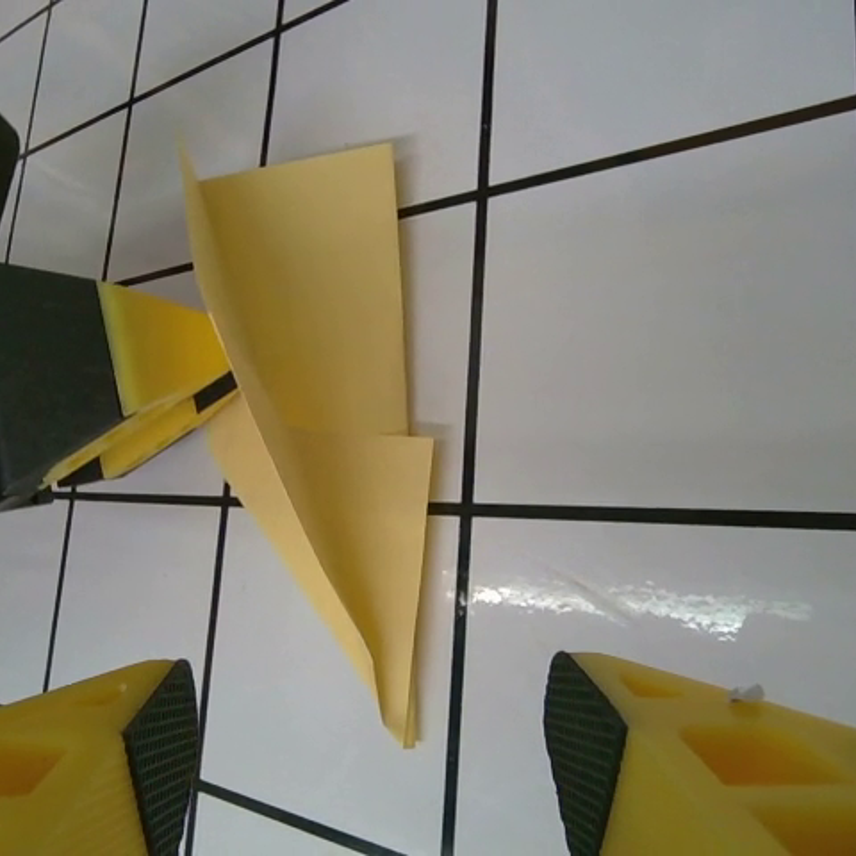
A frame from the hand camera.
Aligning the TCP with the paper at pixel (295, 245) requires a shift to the left.
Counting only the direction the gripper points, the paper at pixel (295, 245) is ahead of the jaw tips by 0.19 m.
